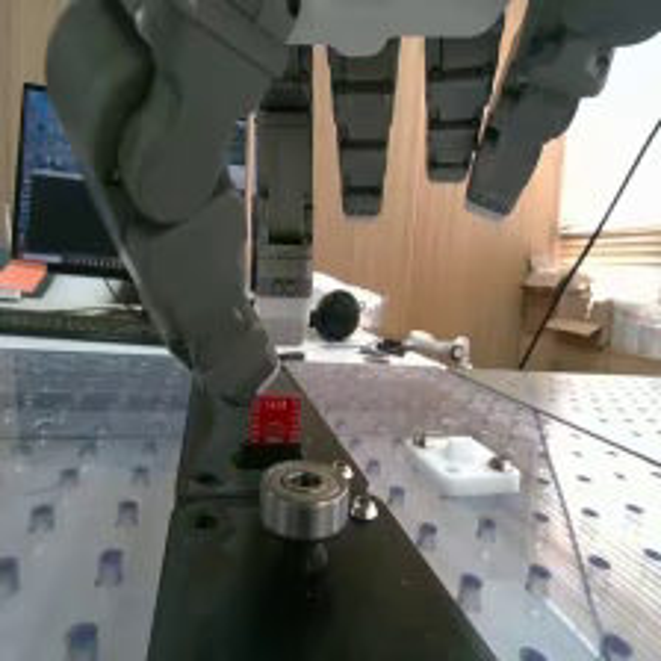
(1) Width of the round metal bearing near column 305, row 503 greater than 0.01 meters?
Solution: Yes
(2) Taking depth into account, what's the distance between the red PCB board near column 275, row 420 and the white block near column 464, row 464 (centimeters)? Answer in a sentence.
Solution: The vector from the red PCB board near column 275, row 420 to the white block near column 464, row 464 has a length of 8.4 centimeters.
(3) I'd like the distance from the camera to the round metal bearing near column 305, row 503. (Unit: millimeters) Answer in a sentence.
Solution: The z-distance from the camera to the round metal bearing near column 305, row 503 is 98 millimeters.
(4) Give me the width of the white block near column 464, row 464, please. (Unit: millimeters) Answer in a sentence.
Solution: Width-wise, the white block near column 464, row 464 comes in at 26 millimeters.
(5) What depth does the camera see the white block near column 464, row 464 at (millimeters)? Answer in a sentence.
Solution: Looking through the camera, the white block near column 464, row 464 is about 177 millimeters away.
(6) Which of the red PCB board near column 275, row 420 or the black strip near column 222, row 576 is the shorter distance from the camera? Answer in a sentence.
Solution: Of the red PCB board near column 275, row 420 and the black strip near column 222, row 576, nearest the camera position is the black strip.
